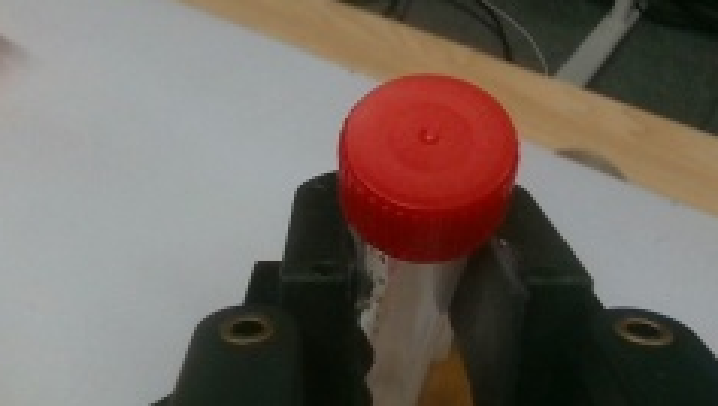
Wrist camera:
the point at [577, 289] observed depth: 7.4 centimetres
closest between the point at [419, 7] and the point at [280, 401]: the point at [280, 401]
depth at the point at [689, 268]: 31.7 centimetres
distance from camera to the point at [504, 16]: 169.5 centimetres
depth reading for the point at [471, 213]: 7.5 centimetres
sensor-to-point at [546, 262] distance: 7.7 centimetres
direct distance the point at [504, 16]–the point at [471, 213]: 172.7 centimetres
